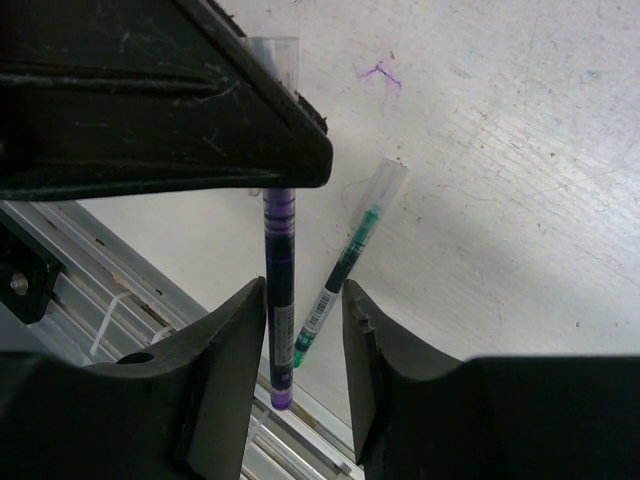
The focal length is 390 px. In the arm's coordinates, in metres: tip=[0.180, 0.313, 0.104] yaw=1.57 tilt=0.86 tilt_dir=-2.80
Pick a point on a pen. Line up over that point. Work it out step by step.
Pen: pixel (385, 184)
Where the gripper would land: (303, 289)
Offset right in the image ≈ 0.011 m
Offset up in the image ≈ 0.044 m
Image right, in the arm's axes = (cos(yaw), sin(yaw)) = (cos(1.57), sin(1.57)) = (0.001, 1.000)
Image up, in the arm's axes = (-sin(yaw), cos(yaw)) = (-1.000, 0.001)
Move = offset right × image right + offset up × image up = 0.011 × (0.001, 1.000) + 0.044 × (-1.000, 0.001) = (-0.044, 0.011) m
Target = tip + move = (0.180, 0.313) + (-0.044, 0.011) = (0.136, 0.324) m
Length of the move = √((-0.044)² + 0.011²) = 0.045 m
Lined up already (within 0.02 m)? 0.045 ≥ 0.02, so no
